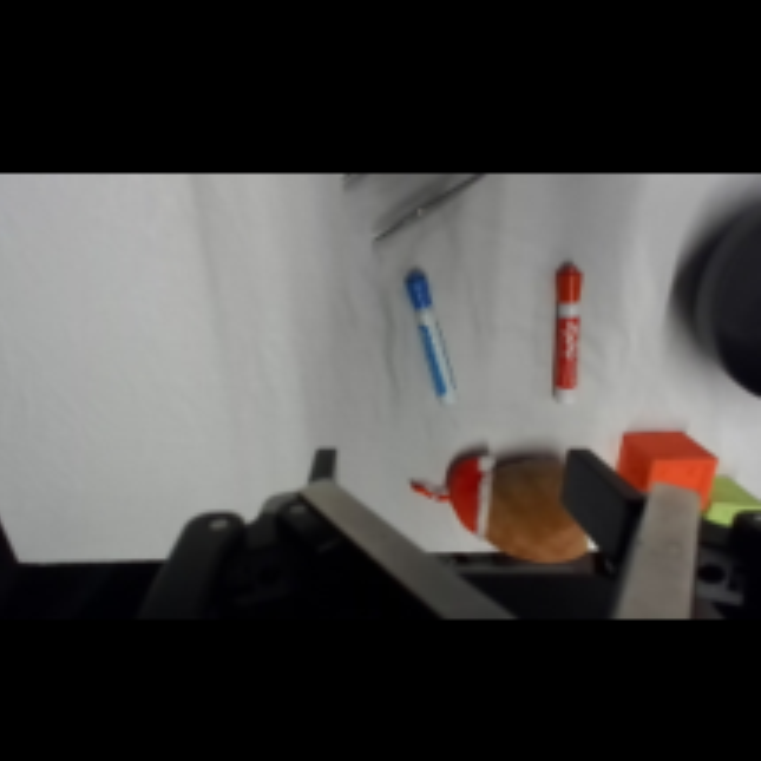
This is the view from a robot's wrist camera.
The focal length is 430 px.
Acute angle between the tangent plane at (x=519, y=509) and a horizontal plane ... 47°
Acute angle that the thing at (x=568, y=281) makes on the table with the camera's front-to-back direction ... 6°
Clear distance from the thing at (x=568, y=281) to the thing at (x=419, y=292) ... 9.3 cm
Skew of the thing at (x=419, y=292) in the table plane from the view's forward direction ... 17°
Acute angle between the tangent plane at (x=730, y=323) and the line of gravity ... 79°
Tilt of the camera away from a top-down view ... 20°
